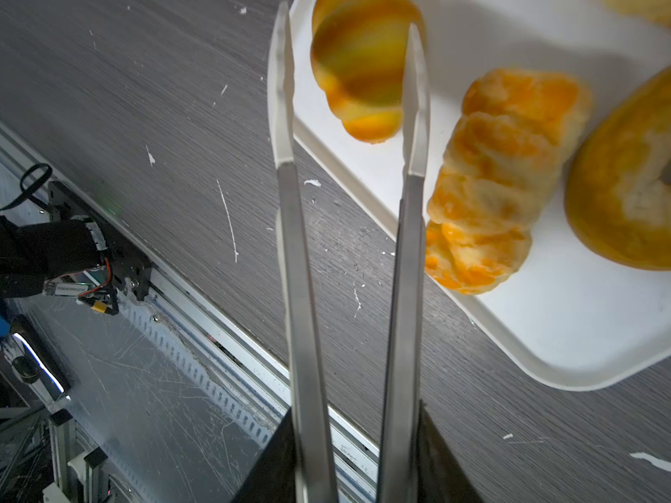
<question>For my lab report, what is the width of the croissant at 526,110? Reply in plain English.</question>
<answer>That'd be about 5.7 cm.</answer>
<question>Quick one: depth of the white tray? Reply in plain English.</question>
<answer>Around 18.1 cm.</answer>
